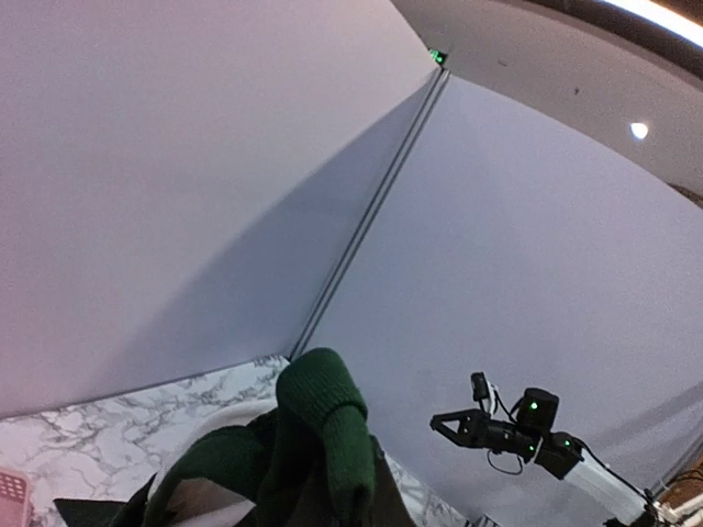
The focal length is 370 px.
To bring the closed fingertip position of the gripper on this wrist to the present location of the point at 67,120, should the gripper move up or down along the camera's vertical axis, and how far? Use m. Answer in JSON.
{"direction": "up", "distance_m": 0.218}

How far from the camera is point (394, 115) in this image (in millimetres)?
846

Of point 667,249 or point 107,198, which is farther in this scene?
point 667,249

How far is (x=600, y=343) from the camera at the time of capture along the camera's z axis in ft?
2.248

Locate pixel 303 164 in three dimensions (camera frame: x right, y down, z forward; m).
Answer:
(-0.087, -0.183, 0.714)

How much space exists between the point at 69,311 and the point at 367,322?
0.729 metres

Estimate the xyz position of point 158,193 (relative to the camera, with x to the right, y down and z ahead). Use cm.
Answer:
(-28.3, -9.6, 50.6)

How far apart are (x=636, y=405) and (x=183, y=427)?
0.985 metres

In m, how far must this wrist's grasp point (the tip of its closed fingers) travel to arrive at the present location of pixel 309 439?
0.018

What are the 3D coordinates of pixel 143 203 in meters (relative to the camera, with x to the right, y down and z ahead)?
(-0.303, -0.080, 0.494)

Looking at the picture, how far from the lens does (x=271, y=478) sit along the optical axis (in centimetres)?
7.0

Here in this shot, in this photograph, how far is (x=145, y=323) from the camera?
61.7 cm

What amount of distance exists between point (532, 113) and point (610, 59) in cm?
244.6

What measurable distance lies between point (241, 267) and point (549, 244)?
0.670m

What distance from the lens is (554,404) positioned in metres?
0.553

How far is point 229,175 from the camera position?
592 mm

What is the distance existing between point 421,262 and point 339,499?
0.885 m

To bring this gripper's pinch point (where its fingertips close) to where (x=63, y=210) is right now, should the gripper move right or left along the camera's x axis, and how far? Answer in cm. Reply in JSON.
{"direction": "left", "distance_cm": 37.9}

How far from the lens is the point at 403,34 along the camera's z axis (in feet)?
2.281

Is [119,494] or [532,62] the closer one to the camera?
[119,494]

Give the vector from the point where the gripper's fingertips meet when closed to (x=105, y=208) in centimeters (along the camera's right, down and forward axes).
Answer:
(-34.0, -12.2, 35.5)

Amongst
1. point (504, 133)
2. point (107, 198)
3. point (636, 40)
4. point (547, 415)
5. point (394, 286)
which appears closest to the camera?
point (107, 198)

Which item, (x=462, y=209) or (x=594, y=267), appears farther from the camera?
(x=462, y=209)

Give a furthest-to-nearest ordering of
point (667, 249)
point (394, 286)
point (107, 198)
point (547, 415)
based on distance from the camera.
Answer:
point (394, 286) > point (667, 249) > point (547, 415) > point (107, 198)

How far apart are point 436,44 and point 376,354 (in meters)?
3.210

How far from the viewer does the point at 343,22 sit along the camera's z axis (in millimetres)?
568

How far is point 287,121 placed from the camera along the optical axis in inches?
24.35
